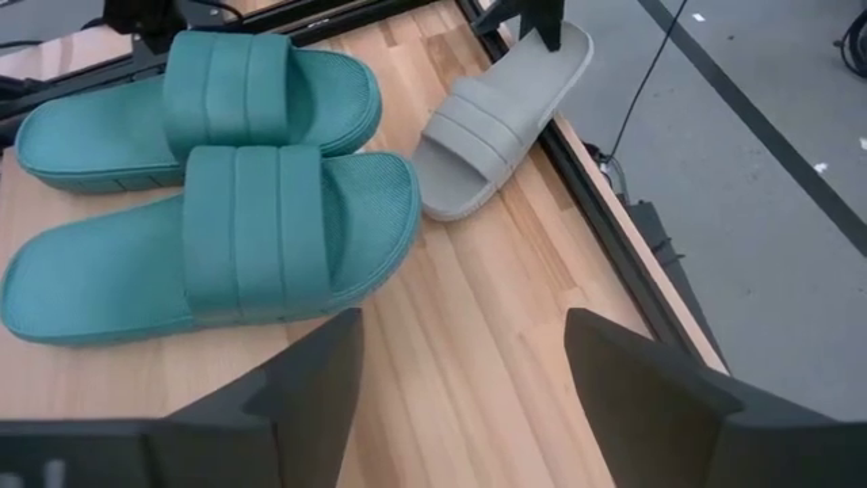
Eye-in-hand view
In this photo, the way the teal slide at (281, 237) must go, left or right, to reach the grey slide at (485, 124) is right.
Vertical direction of the teal slide at (281, 237) from the grey slide at (485, 124) in the frame: down
the depth move for the grey slide at (485, 124) to reach the teal slide at (281, 237), relative to the camera, is closer
